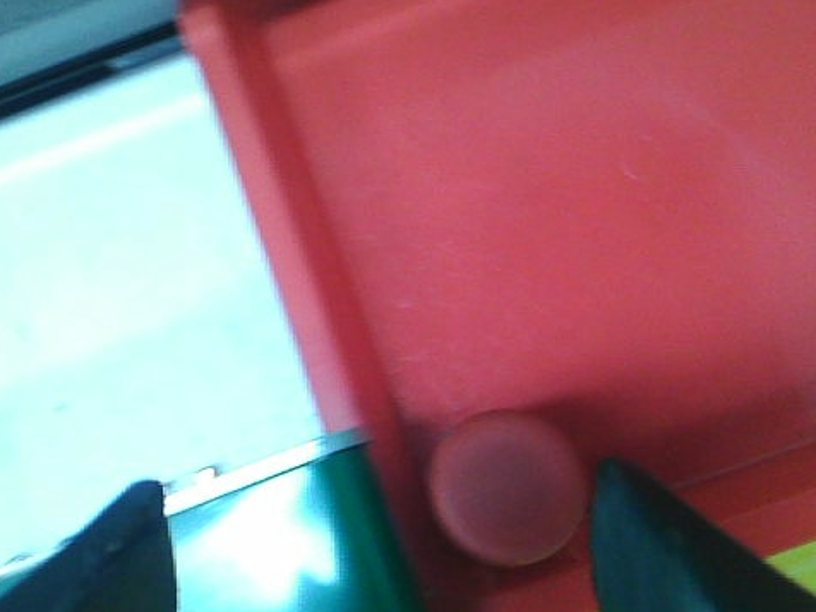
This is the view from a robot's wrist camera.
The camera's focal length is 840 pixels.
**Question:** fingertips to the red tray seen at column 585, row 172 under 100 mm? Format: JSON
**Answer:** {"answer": false}

